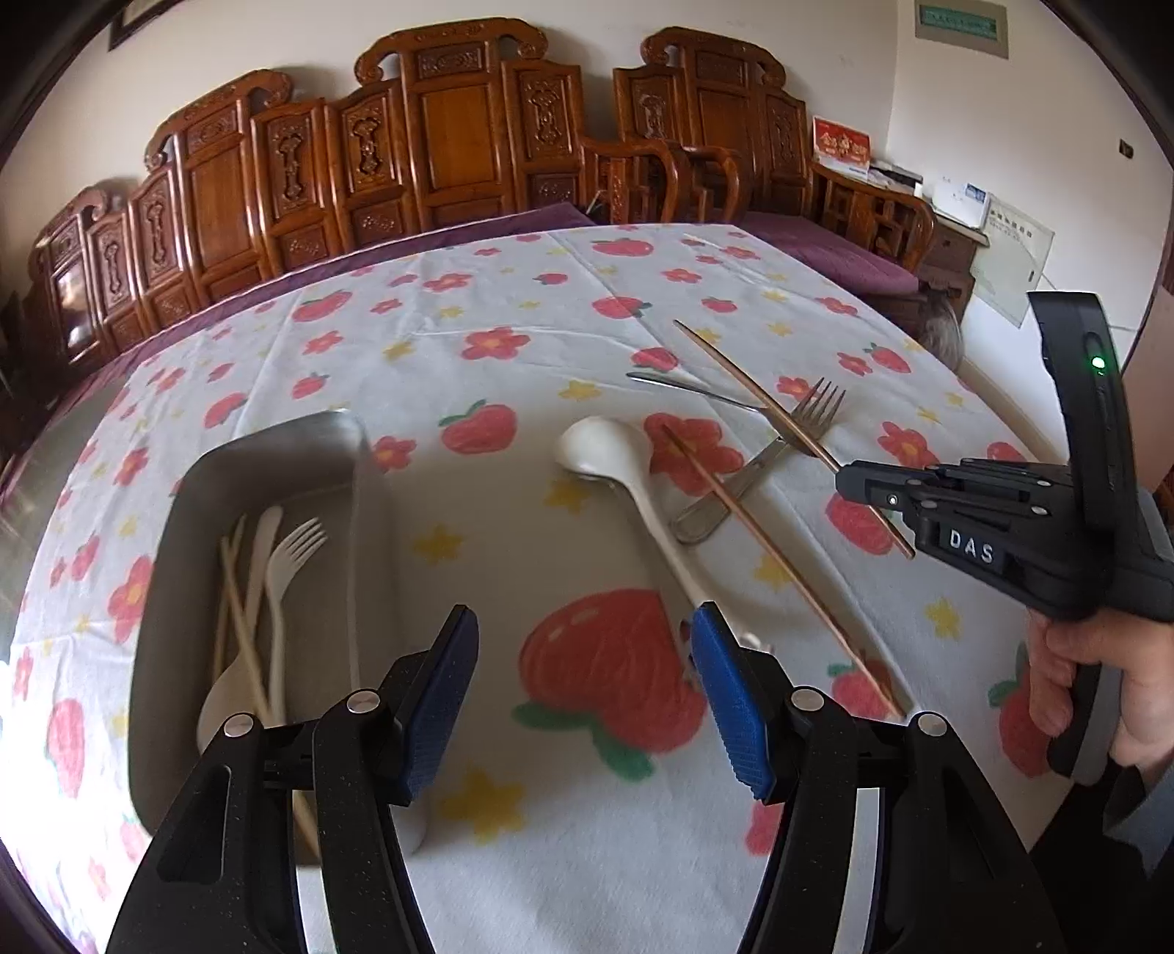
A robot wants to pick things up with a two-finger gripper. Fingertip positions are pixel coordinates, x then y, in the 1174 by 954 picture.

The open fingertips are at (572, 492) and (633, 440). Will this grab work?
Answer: Yes

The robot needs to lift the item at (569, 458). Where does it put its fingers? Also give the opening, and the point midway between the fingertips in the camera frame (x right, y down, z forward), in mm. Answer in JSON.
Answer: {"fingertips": [[595, 505], [660, 451]], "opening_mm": 55, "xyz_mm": [23, -12, 239]}

